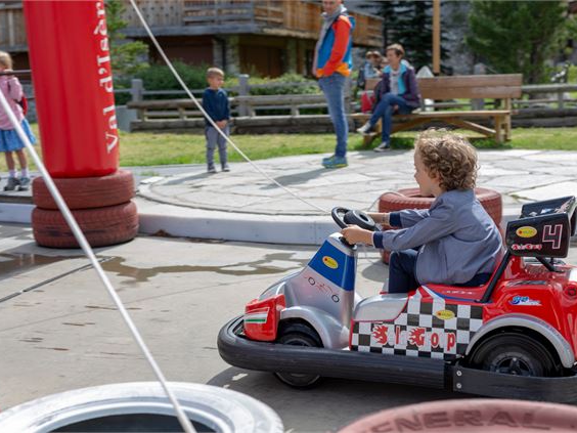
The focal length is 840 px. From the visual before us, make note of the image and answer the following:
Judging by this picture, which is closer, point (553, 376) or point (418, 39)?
point (553, 376)

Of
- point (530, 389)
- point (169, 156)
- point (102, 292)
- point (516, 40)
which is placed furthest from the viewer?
point (516, 40)

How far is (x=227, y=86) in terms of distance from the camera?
22.1 m

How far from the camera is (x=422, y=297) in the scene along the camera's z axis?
358cm

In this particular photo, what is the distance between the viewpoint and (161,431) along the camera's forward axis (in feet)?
8.99

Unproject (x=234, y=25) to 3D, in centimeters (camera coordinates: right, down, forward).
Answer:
(-186, -662, 2899)

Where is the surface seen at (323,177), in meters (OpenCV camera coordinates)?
(0.39, -0.43, 9.15)

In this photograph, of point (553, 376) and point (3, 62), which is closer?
point (553, 376)

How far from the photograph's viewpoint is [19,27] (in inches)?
1168

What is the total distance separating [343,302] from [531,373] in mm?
919

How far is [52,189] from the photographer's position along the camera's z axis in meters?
2.81

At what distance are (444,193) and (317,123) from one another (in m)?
14.2

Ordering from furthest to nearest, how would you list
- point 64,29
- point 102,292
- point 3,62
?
point 3,62 → point 64,29 → point 102,292

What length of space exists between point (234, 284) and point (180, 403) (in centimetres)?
299

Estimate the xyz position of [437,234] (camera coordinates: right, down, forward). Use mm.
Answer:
(657, 81, 3685)

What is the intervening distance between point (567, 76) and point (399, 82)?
23.4 metres

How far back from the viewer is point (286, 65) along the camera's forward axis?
3328 cm

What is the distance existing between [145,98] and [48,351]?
19.7 metres

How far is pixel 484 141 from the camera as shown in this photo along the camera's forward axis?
40.9 feet

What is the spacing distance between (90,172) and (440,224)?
411cm

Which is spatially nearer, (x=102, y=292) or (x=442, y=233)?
(x=442, y=233)

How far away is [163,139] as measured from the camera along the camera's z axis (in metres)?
16.8

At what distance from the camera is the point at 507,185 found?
321 inches
